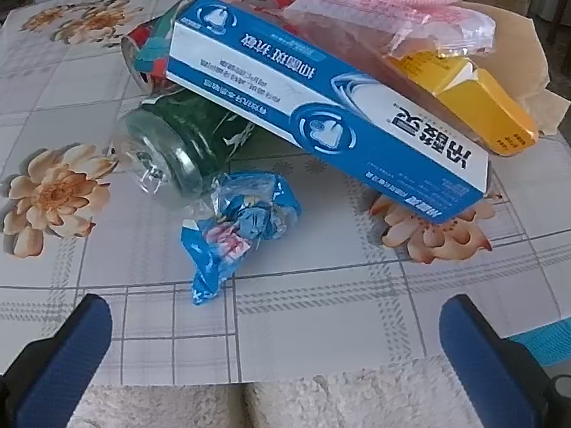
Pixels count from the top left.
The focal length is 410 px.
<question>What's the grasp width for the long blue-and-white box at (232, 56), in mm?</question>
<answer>Close to 56 mm.</answer>
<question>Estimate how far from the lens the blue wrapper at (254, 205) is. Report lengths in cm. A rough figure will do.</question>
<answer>It's roughly 23 cm from the lens.</answer>
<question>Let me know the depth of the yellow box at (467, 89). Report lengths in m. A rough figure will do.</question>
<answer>0.20 m, roughly.</answer>
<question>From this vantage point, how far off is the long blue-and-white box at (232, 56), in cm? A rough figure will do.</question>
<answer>Estimated at 20 cm.</answer>
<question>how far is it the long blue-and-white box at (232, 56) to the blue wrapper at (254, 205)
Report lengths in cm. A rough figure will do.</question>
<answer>Close to 8 cm.</answer>
